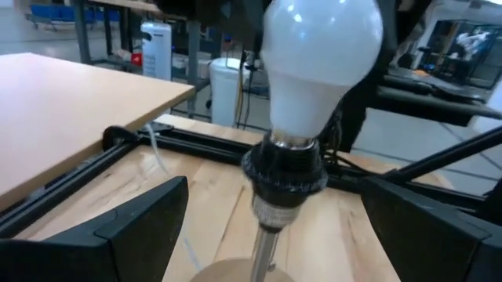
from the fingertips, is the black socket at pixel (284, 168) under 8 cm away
Yes.

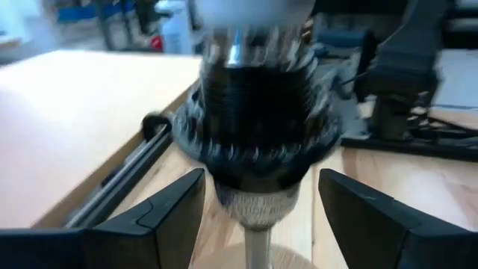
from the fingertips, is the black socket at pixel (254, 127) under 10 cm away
Yes.

